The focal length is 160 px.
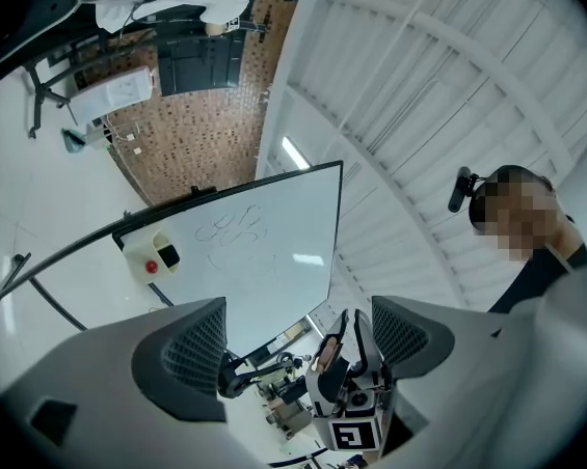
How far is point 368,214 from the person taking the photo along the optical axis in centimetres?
204.9

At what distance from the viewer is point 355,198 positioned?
2.111 metres

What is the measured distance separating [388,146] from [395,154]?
4.66 inches

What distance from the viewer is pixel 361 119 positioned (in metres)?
1.477

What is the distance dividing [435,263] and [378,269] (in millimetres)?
1031

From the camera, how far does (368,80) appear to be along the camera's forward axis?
3.415 feet

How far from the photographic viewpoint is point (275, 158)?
11.015ft

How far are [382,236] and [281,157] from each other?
2.595 meters

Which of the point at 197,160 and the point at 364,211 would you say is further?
the point at 197,160

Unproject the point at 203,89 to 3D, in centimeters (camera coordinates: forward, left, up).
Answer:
(92.9, 81.1, 122.4)

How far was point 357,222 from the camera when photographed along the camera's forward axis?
227.2 cm

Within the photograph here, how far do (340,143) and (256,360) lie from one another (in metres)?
6.597

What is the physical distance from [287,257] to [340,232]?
7.028 ft

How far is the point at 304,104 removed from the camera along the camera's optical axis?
5.888 feet

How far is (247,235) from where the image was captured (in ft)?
1.837

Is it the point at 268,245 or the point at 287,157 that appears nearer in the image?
the point at 268,245

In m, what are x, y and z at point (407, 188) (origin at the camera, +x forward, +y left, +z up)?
(1.440, -1.268, 0.497)

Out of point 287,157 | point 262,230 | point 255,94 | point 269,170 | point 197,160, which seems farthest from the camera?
point 269,170

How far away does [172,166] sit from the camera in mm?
2083

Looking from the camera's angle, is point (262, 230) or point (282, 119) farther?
point (282, 119)

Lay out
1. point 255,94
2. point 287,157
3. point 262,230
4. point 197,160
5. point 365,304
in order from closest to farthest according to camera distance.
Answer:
point 262,230
point 255,94
point 197,160
point 365,304
point 287,157

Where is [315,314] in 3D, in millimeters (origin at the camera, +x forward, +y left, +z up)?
(5343, -753, -2919)

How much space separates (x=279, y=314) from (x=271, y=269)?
0.458 m
